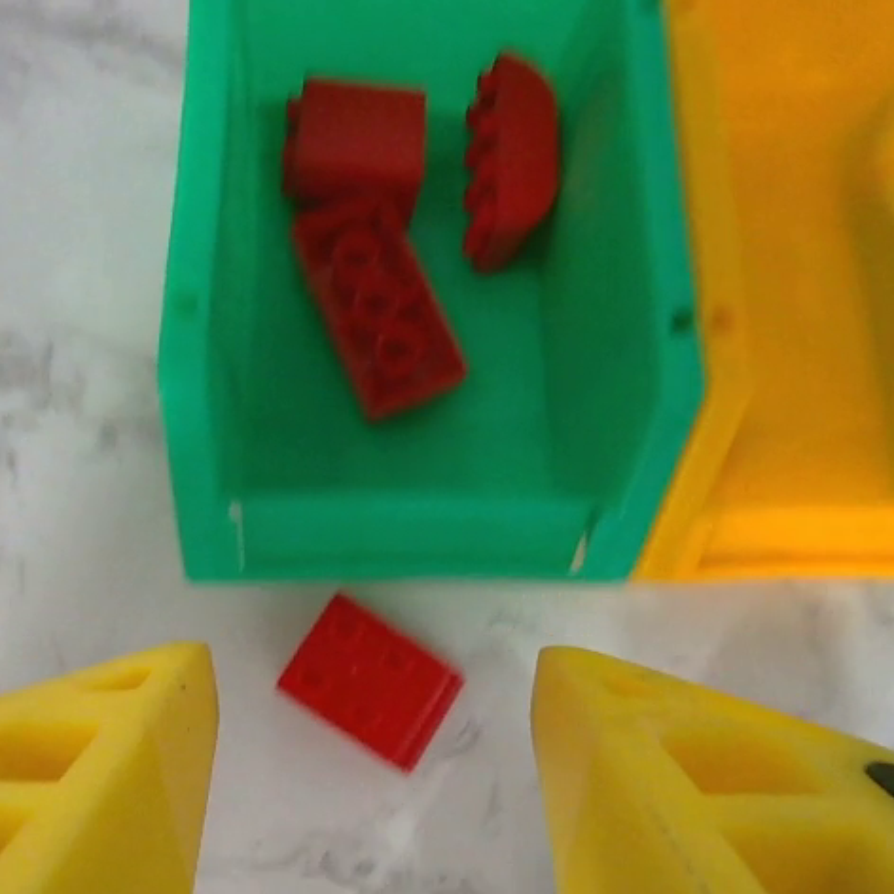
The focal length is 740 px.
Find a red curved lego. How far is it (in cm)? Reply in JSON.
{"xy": [512, 160], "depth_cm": 22.4}
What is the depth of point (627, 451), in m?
0.184
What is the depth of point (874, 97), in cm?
25.8
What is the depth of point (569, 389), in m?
0.226
